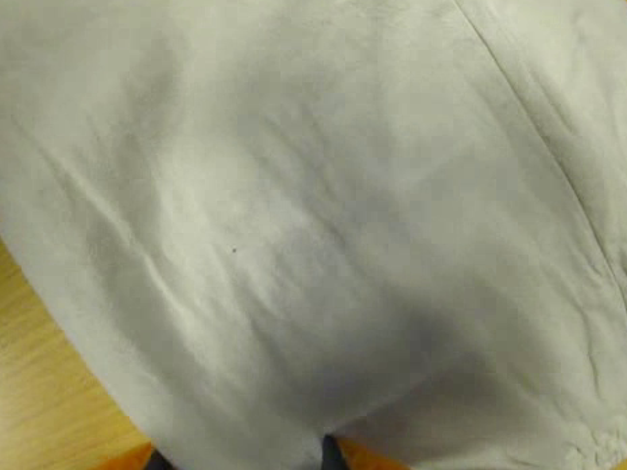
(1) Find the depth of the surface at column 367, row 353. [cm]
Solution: 12.9 centimeters
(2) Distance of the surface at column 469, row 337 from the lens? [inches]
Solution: 5.2 inches
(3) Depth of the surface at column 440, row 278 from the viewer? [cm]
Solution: 13.0 centimeters
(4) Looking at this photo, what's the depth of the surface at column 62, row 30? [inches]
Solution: 4.8 inches
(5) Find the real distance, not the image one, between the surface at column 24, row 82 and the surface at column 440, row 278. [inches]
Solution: 6.2 inches
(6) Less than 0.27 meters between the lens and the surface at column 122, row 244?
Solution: Yes
